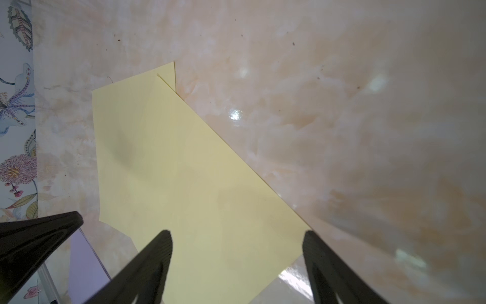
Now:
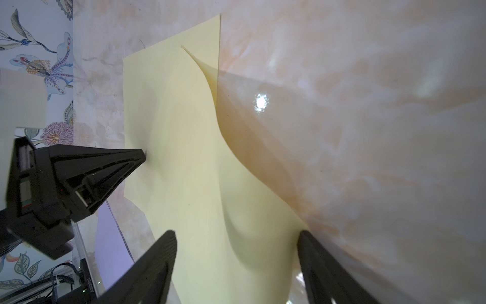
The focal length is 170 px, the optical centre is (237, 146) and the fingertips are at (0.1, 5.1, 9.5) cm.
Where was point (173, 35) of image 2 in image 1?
[138, 74]
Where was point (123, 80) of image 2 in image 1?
[93, 110]
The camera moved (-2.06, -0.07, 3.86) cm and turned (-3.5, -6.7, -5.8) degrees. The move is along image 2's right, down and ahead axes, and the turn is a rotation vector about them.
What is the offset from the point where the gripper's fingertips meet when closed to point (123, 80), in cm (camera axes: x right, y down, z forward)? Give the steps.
Match in image 1: (93, 110)
Lens distortion: small, but non-square pixels can throw off triangulation
Estimated depth ≈ 24.7 cm
Right of the camera ≈ -16.6 cm
Down from the camera ≈ -8.9 cm
Offset = (right, down, depth) − fingertips = (-16.6, -8.9, 24.7) − (0.1, 5.1, 9.5) = (-16.7, -14.0, 15.2) cm
Between the fingers? no
